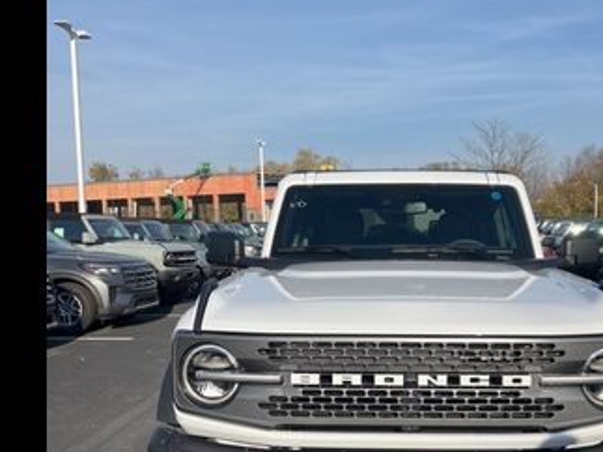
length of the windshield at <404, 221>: 1.33 metres
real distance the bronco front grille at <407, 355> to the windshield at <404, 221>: 1.66 metres
